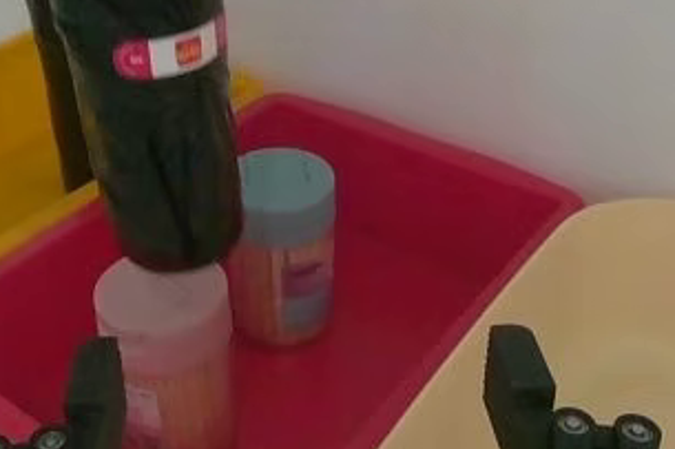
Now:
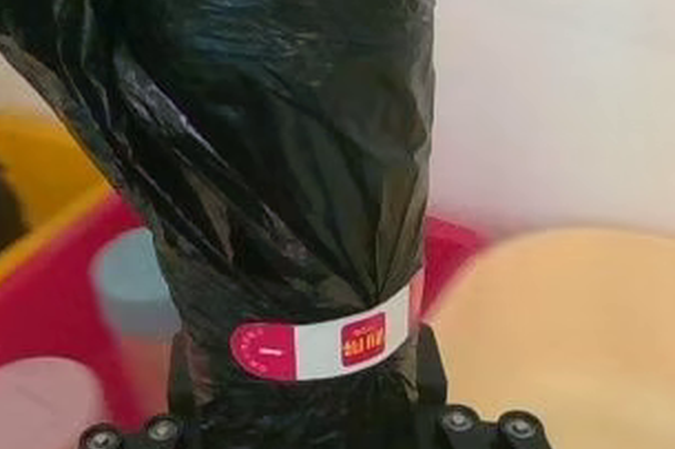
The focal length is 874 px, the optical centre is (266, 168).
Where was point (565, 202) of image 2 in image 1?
[657, 175]
